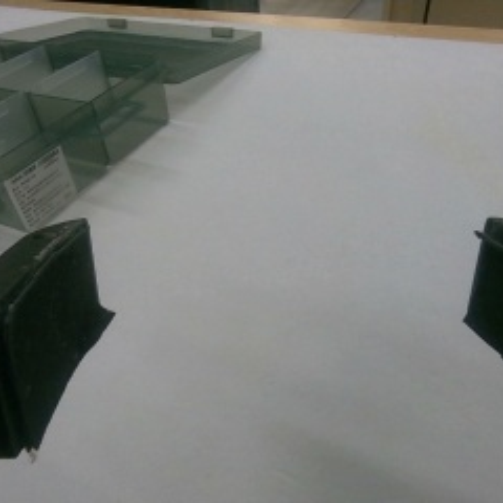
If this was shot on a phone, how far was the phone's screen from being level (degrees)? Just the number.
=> 47
